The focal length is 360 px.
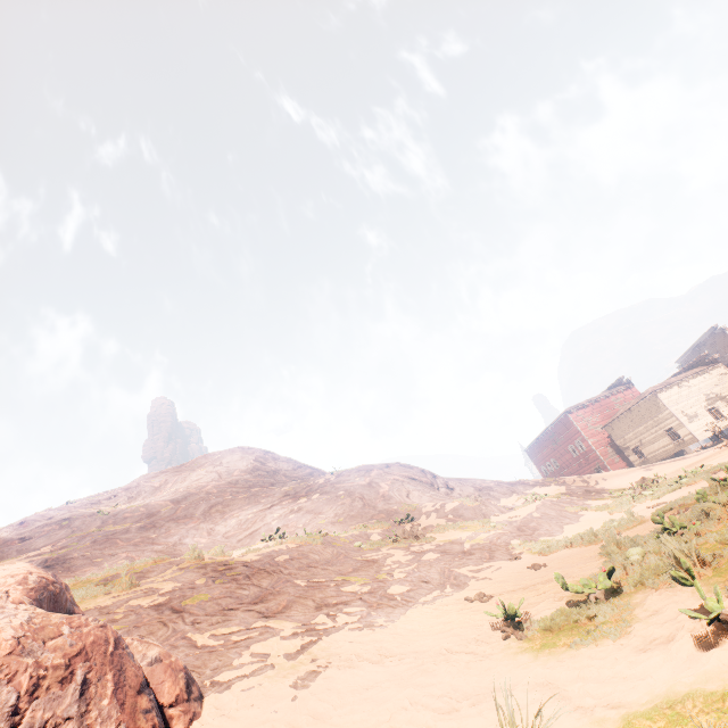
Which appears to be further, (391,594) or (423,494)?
(423,494)

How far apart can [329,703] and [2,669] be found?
10.4 ft

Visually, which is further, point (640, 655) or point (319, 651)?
point (319, 651)

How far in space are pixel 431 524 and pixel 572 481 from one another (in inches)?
988

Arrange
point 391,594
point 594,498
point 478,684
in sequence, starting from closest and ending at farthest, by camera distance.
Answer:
point 478,684 < point 391,594 < point 594,498

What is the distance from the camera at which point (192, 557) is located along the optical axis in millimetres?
10383

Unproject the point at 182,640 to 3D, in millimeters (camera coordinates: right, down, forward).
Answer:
(-3117, 4759, 6254)

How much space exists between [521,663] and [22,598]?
559 centimetres

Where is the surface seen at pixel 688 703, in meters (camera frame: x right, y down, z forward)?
(2.00, 2.10, 2.25)

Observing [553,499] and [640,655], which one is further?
[553,499]

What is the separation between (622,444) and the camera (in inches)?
1828

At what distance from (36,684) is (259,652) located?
3.43 m

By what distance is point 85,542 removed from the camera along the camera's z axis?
20.4 m

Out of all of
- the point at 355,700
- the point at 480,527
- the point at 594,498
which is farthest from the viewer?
the point at 594,498

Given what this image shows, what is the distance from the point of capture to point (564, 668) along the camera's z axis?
135 inches

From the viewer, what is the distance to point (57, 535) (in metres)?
23.5

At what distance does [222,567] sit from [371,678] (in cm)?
655

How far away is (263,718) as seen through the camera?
414 cm

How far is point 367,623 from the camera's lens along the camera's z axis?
6.92 metres

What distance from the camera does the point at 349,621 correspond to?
23.2 feet

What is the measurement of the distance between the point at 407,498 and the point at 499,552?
11.2 meters

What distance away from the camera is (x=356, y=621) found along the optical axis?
277 inches

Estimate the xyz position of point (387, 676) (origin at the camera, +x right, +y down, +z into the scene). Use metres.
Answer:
(0.29, 3.93, 4.58)
